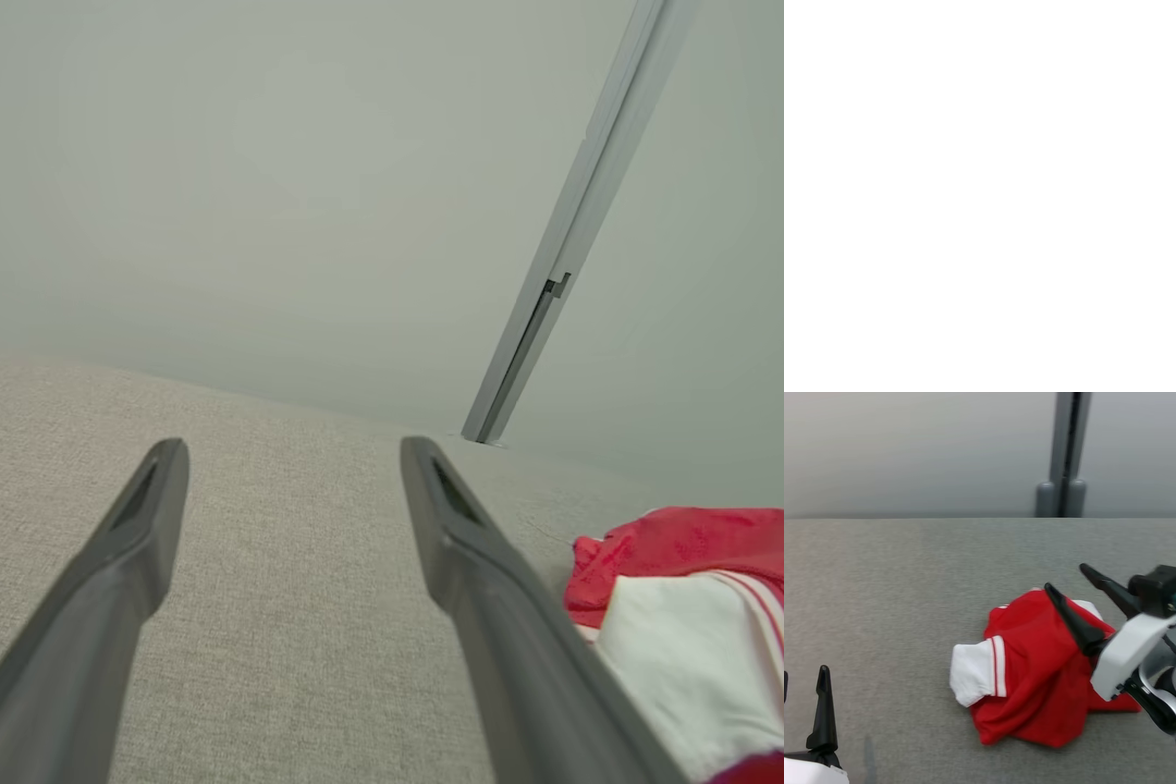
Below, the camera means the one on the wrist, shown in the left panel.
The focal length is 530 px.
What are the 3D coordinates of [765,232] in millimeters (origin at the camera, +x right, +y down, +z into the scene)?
(481, -206, 769)

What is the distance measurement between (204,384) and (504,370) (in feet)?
1.41

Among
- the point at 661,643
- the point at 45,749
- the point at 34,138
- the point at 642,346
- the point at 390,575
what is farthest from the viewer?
the point at 642,346

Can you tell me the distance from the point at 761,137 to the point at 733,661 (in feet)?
2.42

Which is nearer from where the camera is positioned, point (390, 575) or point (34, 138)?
point (390, 575)

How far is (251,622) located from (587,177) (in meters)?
0.67

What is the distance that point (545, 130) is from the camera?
2.204ft

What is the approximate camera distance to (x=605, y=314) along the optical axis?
2.593ft

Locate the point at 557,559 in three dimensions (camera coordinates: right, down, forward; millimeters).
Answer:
(104, 107, 356)

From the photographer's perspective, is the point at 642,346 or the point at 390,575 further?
the point at 642,346

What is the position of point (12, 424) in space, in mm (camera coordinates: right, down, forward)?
(-247, 21, 314)

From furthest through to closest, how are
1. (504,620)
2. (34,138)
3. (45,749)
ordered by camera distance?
1. (34,138)
2. (504,620)
3. (45,749)

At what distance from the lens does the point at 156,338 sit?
27.46 inches

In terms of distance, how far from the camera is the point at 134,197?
623 mm

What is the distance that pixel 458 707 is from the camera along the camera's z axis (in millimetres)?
231

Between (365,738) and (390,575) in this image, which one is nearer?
(365,738)

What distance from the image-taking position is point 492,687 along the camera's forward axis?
0.07 metres

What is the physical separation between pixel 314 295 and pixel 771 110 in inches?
23.29

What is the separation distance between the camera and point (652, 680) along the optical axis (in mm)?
193

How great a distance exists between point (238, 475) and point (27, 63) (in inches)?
22.32

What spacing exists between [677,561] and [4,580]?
31.5 centimetres

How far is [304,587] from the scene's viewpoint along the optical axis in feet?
0.86

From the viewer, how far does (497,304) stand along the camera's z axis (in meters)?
0.75
